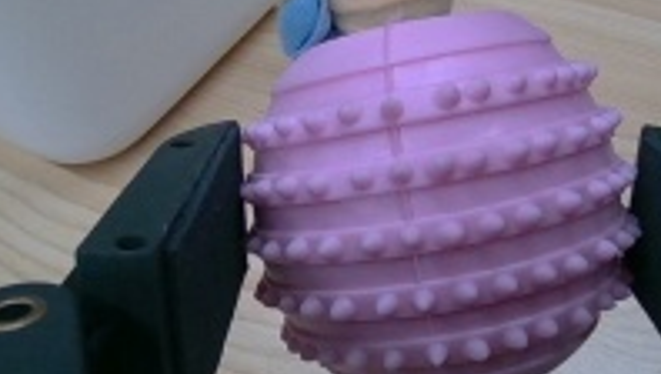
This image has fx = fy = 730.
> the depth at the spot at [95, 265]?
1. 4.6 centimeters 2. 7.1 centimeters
2.
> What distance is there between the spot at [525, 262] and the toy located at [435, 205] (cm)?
1.3 centimeters
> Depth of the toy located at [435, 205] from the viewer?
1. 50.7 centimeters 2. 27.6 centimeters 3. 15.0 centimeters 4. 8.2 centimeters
4.
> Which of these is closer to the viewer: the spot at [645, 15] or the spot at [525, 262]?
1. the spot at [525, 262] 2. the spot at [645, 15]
1.
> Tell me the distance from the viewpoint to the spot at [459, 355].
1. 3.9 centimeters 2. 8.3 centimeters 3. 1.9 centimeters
2.
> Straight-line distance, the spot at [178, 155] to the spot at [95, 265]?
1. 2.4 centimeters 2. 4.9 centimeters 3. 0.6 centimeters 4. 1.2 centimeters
1.
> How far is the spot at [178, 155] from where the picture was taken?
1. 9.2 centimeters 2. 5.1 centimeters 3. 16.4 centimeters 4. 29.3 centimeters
1.
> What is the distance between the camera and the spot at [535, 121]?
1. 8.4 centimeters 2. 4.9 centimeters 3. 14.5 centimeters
1.
